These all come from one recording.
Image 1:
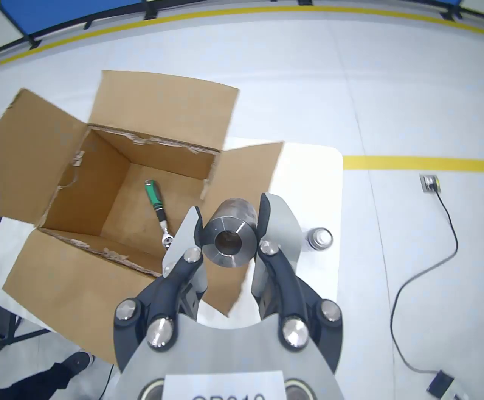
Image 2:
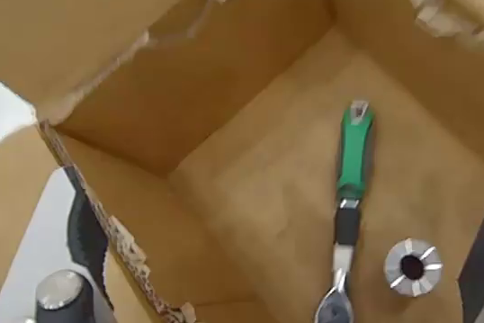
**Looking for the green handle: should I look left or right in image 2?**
right

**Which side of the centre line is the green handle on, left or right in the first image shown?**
left

